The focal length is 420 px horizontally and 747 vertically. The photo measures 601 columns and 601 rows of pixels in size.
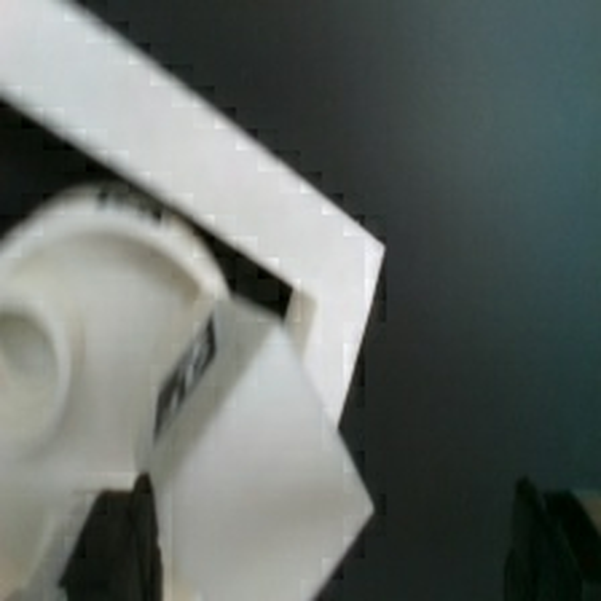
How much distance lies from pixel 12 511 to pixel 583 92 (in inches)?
10.41

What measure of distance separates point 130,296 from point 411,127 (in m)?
0.121

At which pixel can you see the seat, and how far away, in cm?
[68, 323], 14.6 cm

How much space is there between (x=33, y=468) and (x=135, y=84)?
0.089m

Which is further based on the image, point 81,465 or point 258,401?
point 81,465

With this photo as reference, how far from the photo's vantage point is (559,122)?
0.203 m

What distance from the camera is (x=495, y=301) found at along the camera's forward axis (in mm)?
209

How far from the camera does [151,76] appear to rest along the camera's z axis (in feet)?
0.415

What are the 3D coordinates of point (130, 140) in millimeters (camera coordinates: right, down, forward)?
(-52, -26, 127)

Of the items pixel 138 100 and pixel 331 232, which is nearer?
pixel 138 100

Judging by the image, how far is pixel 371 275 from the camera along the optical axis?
0.157 metres

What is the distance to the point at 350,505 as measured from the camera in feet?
0.314

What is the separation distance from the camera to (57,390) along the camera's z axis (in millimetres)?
142

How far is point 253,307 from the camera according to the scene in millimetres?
175

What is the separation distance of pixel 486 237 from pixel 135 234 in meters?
0.156

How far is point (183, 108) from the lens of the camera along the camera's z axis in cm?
13.0

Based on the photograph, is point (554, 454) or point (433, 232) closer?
point (433, 232)

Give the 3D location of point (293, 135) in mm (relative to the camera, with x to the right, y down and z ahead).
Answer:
(-4, -36, 171)
